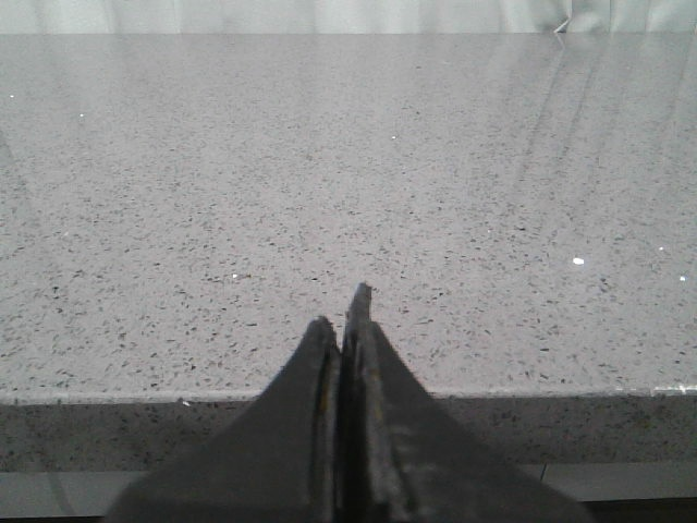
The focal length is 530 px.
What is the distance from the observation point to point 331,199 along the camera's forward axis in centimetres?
31.0

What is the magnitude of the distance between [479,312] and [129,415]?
0.138 metres

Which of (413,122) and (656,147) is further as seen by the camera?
(413,122)

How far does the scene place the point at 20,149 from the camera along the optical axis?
37.7cm

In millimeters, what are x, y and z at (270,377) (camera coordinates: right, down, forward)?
(-28, 50, 190)

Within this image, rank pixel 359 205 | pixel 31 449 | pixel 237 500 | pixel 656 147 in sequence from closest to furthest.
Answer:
pixel 237 500 → pixel 31 449 → pixel 359 205 → pixel 656 147

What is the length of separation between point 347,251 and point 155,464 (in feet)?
0.402

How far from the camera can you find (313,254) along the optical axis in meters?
0.260

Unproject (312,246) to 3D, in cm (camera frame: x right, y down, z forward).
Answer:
(-1.9, 0.5, 26.6)

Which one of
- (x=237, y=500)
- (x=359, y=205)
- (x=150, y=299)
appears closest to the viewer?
(x=237, y=500)

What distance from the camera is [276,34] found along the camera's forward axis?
0.732 m

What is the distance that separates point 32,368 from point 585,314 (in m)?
0.214

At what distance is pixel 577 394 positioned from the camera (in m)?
0.184

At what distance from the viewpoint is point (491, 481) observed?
0.198ft

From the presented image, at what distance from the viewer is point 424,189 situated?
12.69 inches

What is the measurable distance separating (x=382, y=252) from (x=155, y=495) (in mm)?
212

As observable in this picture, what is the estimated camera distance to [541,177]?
0.335m

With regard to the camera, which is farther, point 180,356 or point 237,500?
point 180,356

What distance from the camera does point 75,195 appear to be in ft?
1.034

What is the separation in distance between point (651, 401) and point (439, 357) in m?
0.073

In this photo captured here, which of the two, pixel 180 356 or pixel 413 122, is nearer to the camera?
pixel 180 356

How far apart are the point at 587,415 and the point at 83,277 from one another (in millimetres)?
216

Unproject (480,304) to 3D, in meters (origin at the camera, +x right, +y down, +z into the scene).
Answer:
(0.055, 0.028, 0.226)
